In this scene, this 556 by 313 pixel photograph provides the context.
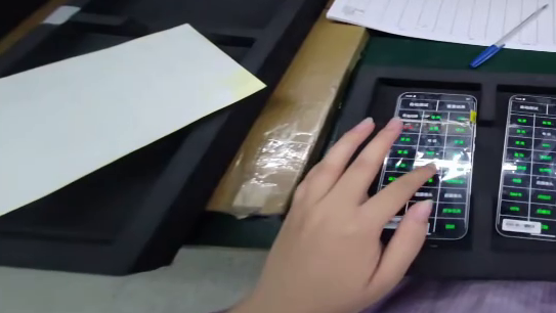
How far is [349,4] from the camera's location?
13.84 inches

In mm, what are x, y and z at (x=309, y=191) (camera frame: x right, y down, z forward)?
(17, 29, 237)

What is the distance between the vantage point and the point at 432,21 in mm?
332

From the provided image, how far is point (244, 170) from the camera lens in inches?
13.62

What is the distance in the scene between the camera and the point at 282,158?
1.100ft

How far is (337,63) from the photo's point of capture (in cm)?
34.8

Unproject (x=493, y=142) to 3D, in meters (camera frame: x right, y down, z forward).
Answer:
(0.166, -0.002, 0.257)

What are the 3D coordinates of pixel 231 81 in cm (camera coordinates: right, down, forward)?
(-4.2, -8.5, 34.0)

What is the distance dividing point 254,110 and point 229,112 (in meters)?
0.024

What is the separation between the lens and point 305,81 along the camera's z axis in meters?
0.355

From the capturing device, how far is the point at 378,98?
326mm

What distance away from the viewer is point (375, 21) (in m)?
0.346

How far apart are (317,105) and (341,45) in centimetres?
9.2

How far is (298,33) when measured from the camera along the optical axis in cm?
35.8
